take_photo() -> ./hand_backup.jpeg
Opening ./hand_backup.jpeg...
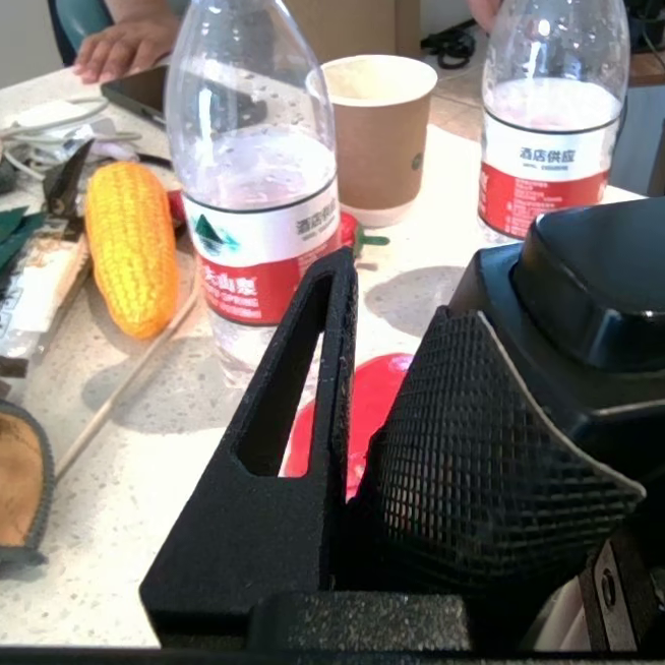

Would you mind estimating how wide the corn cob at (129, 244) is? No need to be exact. about 5 cm
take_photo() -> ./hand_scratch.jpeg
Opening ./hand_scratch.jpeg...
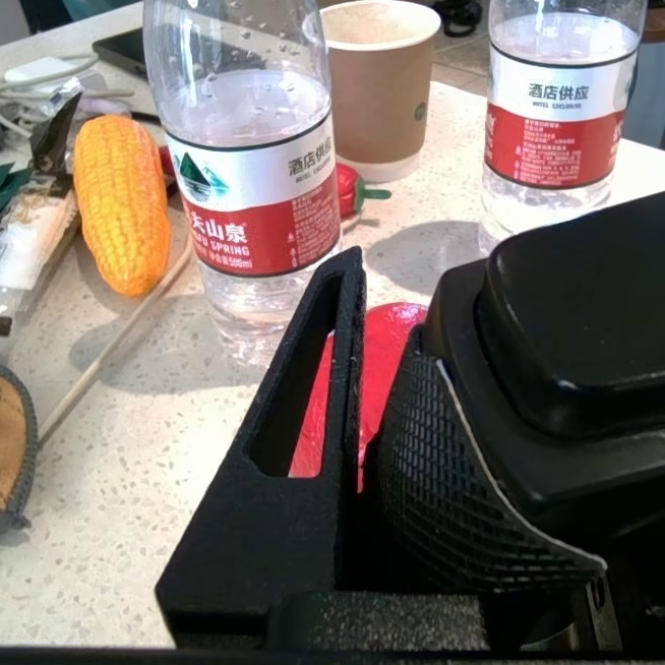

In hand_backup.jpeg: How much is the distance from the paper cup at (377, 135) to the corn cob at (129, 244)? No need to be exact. about 16 cm
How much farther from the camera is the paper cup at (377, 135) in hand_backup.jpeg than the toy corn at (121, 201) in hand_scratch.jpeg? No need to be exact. 6 cm
